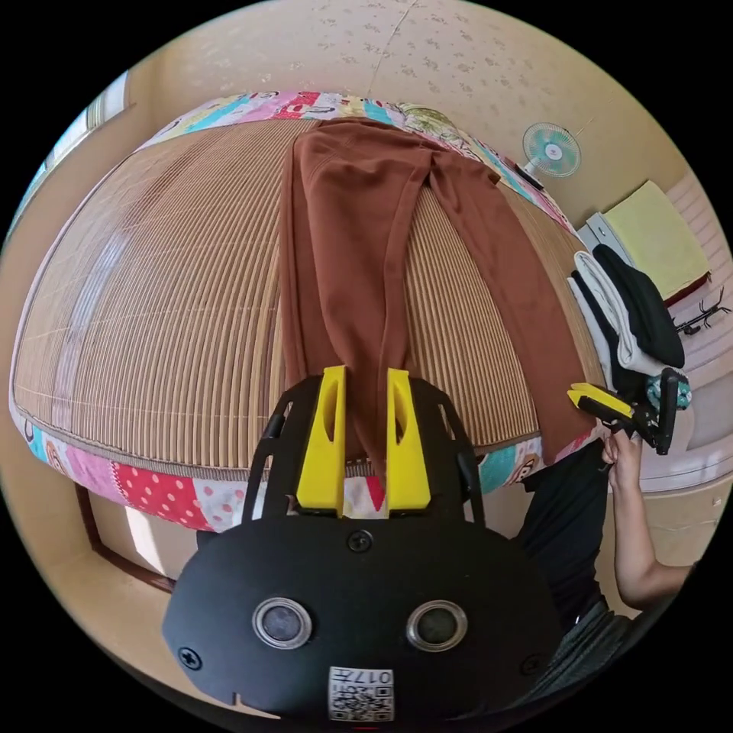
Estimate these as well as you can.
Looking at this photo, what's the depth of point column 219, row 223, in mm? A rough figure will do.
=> Approximately 194 mm.
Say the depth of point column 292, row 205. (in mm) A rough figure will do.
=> 217 mm, roughly.
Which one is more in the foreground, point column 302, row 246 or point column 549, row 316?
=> Point column 302, row 246 is closer.
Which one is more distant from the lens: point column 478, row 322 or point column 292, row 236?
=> Probably point column 478, row 322.
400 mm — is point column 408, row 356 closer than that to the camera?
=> Yes.
